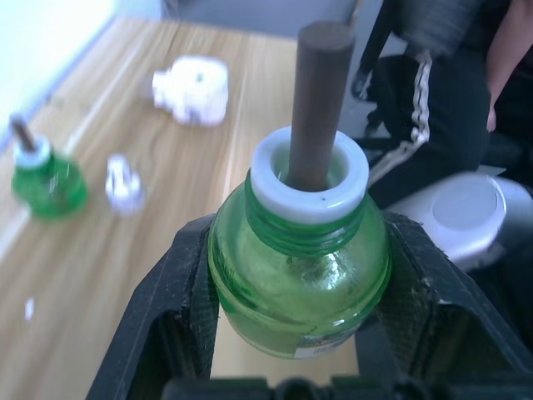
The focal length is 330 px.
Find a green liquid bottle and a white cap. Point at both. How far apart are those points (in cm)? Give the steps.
Green liquid bottle: at (301, 264), depth ≈ 6.5 cm
White cap: at (125, 192), depth ≈ 24.0 cm
Difference in the image plane ≈ 11.2 cm
Depth difference = 24.0 − 6.5 = 17.5 cm
Distance = √(difference in the image plane² + depth difference²) = √(11.2² + 17.5²) = 20.8 cm
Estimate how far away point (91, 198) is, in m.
0.252
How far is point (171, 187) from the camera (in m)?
0.271
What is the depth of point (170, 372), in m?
0.063
